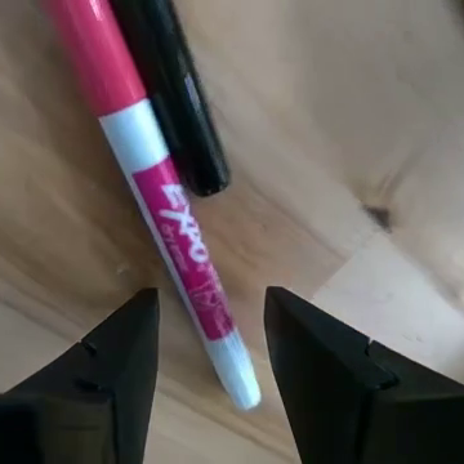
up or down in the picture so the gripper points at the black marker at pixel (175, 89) up
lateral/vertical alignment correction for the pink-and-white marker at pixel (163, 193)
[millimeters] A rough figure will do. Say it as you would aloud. left by thirteen millimetres / up by thirty-one millimetres
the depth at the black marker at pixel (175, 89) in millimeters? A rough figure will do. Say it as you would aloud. eighty-seven millimetres
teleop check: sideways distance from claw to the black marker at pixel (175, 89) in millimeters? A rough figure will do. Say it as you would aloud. left by ten millimetres
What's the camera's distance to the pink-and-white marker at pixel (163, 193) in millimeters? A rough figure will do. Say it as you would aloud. ninety-four millimetres
